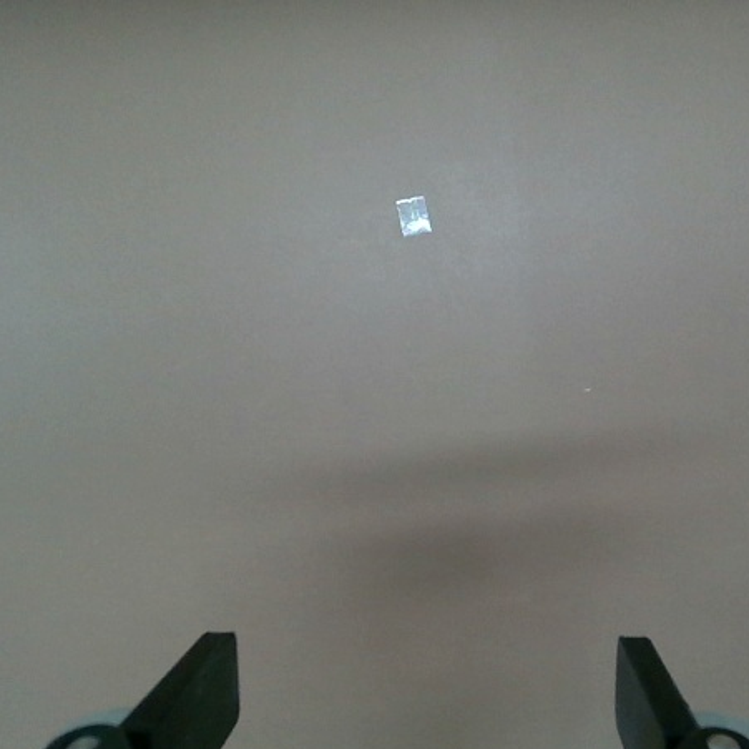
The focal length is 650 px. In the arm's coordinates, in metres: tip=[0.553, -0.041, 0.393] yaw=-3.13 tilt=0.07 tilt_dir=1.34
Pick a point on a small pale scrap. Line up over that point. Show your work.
Small pale scrap: at (416, 223)
Spot straight below the gripper: (466, 404)
Gap right in the image ≈ -0.038 m
Gap up in the image ≈ 0.153 m
Image right, in the arm's axes = (cos(yaw), sin(yaw)) = (cos(-3.13), sin(-3.13)) = (-1.000, -0.012)
Image up, in the arm's axes = (-sin(yaw), cos(yaw)) = (0.012, -1.000)
Move = gap right * image right + gap up * image up = -0.038 * (-1.000, -0.012) + 0.153 * (0.012, -1.000) = (0.040, -0.153) m
Target = tip + move = (0.553, -0.041) + (0.040, -0.153) = (0.593, -0.194) m
Distance to move = sqrt(0.040^2 + (-0.153)^2) = 0.158 m
Lined up already (within 0.02 m)? 0.158 >= 0.02, so no
